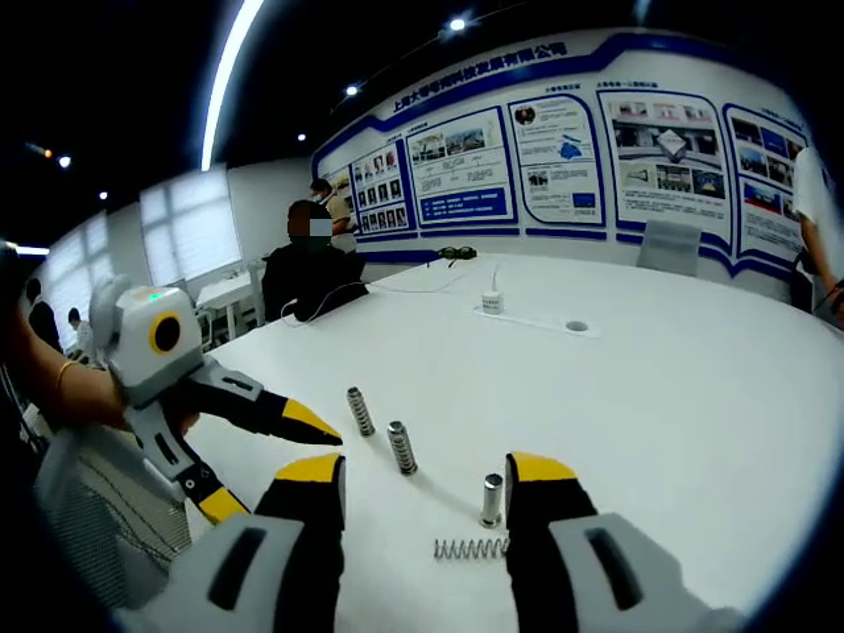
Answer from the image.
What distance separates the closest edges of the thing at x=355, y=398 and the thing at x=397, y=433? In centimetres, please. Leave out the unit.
6.2
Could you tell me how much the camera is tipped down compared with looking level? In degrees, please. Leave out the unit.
21
